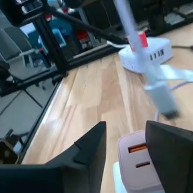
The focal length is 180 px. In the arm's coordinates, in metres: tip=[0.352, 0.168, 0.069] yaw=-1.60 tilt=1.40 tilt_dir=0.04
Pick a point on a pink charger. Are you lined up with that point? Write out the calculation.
Pink charger: at (140, 158)
Spot straight below the gripper: (130, 138)
Offset right in the image ≈ 0.004 m
Offset up in the image ≈ -0.017 m
Image right, in the arm's axes = (cos(yaw), sin(yaw)) = (cos(-1.60), sin(-1.60)) = (-0.029, -1.000)
Image up, in the arm's axes = (-sin(yaw), cos(yaw)) = (1.000, -0.029)
Move = offset right * image right + offset up * image up = 0.004 * (-0.029, -1.000) + (-0.017) * (1.000, -0.029) = (-0.017, -0.004) m
New position = tip + move = (0.352, 0.168) + (-0.017, -0.004) = (0.335, 0.164) m
Length of the move = sqrt((-0.017)^2 + (-0.004)^2) = 0.017 m
Lined up (within 0.02 m)? 0.017 < 0.02, so yes
